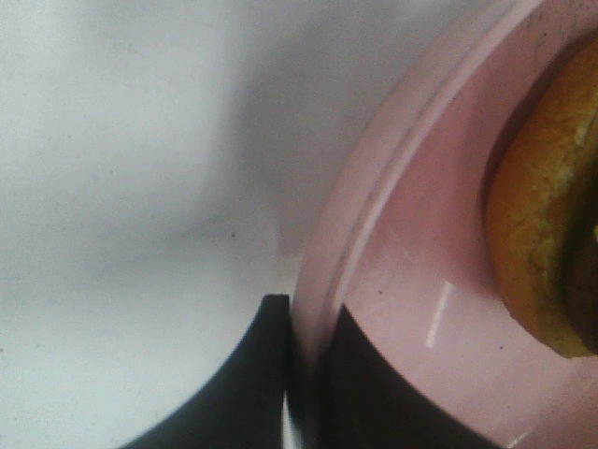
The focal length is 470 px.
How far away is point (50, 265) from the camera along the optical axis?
4.89 inches

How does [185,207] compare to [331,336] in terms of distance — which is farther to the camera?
[185,207]

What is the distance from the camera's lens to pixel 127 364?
0.143m

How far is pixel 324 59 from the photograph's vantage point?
12.9 centimetres

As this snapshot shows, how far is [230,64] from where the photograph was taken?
0.121m

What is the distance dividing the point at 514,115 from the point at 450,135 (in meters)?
0.019

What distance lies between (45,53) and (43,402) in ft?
0.325

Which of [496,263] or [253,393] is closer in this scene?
[253,393]

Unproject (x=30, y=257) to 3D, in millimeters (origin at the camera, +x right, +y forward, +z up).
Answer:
(-69, 122, -13)

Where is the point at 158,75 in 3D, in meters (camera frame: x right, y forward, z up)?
(-0.035, 0.116, 0.032)

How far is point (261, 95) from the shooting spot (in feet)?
0.416

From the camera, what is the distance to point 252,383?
0.076 m

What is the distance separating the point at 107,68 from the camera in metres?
0.112

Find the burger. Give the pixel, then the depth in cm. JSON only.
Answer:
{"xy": [536, 214], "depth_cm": 11.3}

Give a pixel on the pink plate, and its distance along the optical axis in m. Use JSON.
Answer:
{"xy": [402, 262], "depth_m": 0.120}

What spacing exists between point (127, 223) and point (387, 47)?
3.46 inches

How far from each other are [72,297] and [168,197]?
0.038 metres

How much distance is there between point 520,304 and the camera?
12.3 centimetres

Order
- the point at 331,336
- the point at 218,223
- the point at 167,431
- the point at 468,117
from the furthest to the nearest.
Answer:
1. the point at 218,223
2. the point at 468,117
3. the point at 331,336
4. the point at 167,431
